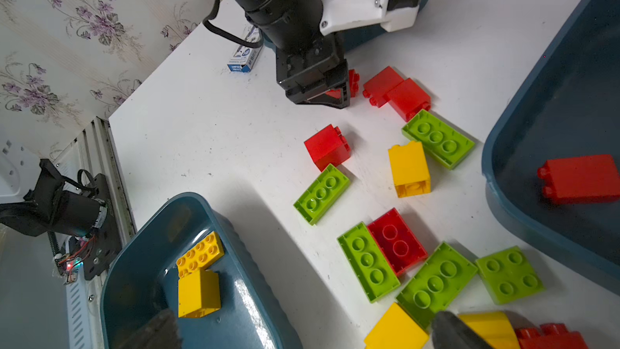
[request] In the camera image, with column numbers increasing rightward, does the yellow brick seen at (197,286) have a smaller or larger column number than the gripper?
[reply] smaller
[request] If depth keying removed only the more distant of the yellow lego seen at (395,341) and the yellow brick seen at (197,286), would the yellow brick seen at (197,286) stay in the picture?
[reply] no
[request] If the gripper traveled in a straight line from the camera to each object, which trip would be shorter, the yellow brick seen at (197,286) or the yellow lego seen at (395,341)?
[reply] the yellow lego
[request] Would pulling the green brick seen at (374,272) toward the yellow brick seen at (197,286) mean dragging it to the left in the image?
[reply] yes
